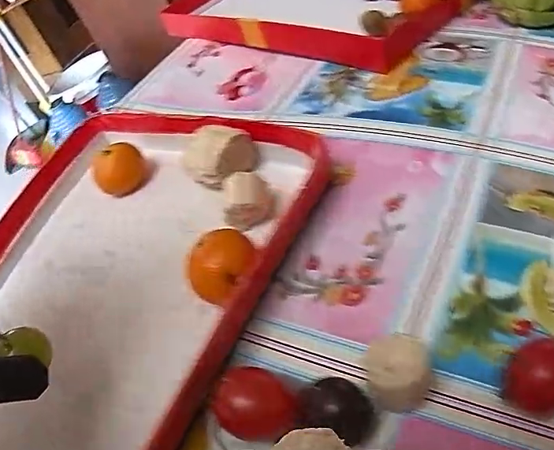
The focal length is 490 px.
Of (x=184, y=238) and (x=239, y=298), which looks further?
(x=184, y=238)

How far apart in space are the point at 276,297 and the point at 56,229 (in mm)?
183

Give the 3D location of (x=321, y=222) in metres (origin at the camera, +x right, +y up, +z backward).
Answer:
(0.024, 0.001, -0.258)

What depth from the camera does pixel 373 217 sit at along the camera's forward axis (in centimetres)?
25.0

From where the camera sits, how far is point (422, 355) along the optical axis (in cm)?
16.4

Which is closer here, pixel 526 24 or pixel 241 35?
pixel 526 24

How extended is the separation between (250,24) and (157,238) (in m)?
0.212

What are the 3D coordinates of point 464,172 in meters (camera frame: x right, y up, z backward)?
(0.101, 0.032, -0.251)

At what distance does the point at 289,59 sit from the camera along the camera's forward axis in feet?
1.287

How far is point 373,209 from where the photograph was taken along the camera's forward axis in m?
0.254

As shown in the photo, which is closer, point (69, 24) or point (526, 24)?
point (526, 24)

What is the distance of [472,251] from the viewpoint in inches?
8.59

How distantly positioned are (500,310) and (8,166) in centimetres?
254.5

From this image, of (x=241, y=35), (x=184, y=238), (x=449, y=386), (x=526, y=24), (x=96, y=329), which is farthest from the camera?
(x=241, y=35)

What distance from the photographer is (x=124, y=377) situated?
0.736 ft

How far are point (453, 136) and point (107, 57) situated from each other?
1699mm

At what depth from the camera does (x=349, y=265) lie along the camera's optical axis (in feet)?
0.768

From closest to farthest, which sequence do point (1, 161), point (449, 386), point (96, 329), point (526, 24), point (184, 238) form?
point (449, 386) → point (96, 329) → point (184, 238) → point (526, 24) → point (1, 161)

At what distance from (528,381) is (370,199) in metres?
0.135

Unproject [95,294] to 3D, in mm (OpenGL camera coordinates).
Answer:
(-106, -36, -267)

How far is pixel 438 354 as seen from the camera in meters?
0.189

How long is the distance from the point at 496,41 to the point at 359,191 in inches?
7.65

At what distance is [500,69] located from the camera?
310 mm
